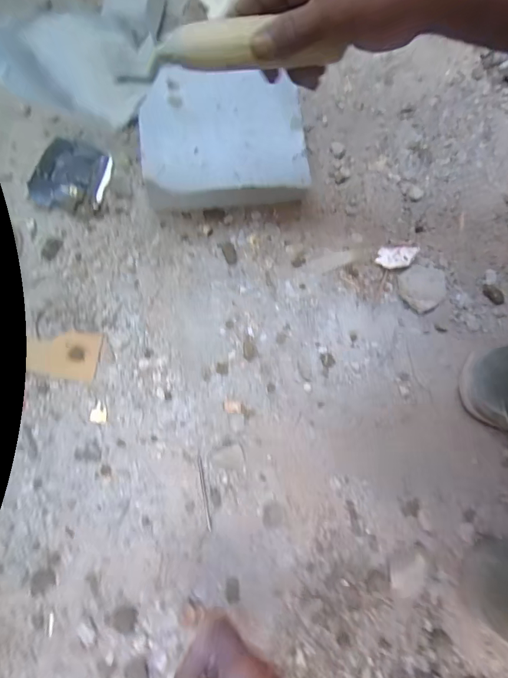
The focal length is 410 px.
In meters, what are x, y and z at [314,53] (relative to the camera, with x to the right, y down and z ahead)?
(0.045, -0.212, 0.304)

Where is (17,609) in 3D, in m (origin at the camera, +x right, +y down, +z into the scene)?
(-0.228, 0.261, 0.393)

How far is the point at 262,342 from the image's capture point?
1.603 ft

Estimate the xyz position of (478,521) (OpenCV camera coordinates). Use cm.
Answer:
(23.7, 19.3, 43.2)

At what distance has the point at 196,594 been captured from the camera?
0.412 meters

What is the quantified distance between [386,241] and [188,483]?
15.24 inches

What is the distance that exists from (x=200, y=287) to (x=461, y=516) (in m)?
0.389

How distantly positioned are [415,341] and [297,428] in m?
0.181

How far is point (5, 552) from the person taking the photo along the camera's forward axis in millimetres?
405

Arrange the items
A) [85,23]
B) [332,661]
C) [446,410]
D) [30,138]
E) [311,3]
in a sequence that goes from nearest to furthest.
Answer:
[311,3], [85,23], [332,661], [446,410], [30,138]

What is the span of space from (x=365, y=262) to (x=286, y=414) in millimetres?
217

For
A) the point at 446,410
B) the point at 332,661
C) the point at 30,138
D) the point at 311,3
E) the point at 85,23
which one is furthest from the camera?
the point at 30,138

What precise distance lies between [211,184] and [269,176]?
0.224ft

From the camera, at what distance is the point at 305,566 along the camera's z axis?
42.5 centimetres

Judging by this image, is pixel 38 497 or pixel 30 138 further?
pixel 30 138

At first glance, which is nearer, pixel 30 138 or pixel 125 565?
pixel 125 565

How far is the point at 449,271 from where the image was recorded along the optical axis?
511 millimetres

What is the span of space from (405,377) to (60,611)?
43.5 cm

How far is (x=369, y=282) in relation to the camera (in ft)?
1.668

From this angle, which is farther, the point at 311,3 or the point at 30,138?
the point at 30,138

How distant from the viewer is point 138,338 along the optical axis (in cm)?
48.3

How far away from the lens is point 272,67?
319 millimetres

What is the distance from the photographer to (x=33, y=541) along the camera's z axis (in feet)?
1.345
